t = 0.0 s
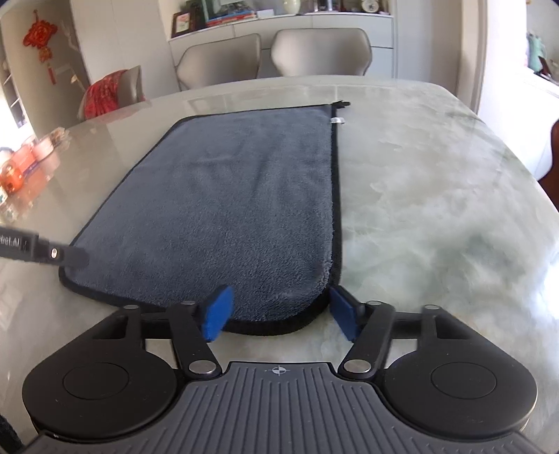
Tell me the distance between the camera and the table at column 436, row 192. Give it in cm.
22.5
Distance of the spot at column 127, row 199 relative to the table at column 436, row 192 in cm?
33.9
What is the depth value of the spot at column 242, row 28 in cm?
104.6
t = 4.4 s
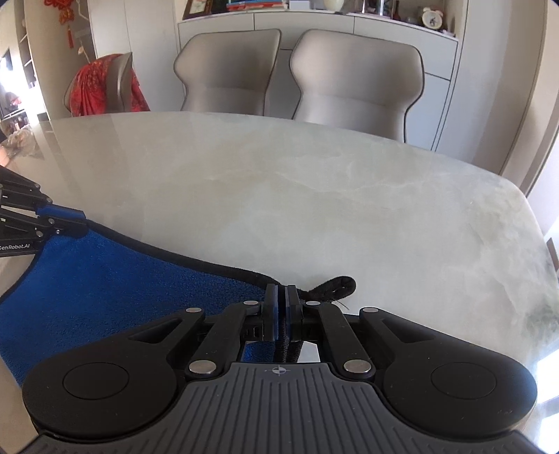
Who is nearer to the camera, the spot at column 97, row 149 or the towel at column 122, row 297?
towel at column 122, row 297
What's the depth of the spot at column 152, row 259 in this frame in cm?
20.3
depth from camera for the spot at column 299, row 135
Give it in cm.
35.9
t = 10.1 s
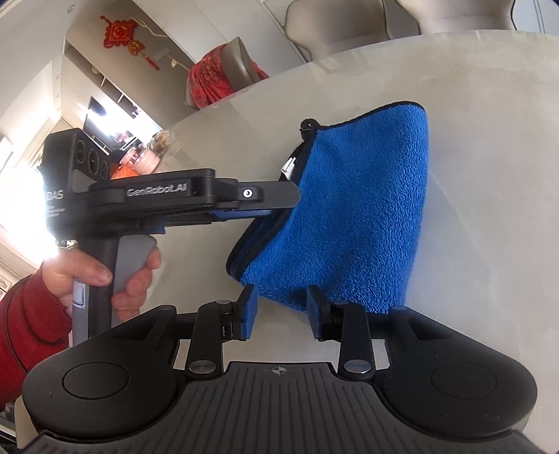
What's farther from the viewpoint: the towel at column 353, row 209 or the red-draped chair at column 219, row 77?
red-draped chair
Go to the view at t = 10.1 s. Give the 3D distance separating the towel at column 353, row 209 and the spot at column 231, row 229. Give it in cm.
16.1
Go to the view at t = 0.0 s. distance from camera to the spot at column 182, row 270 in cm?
18.7
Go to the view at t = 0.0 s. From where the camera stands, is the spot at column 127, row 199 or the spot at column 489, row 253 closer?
spot at column 489, row 253
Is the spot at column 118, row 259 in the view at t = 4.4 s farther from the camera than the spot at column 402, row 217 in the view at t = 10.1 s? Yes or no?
Yes.
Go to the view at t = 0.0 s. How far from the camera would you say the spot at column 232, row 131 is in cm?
35.5
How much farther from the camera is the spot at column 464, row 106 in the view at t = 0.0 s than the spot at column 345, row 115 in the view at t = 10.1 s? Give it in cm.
10.7
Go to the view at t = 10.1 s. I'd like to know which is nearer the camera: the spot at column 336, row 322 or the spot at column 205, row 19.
spot at column 336, row 322
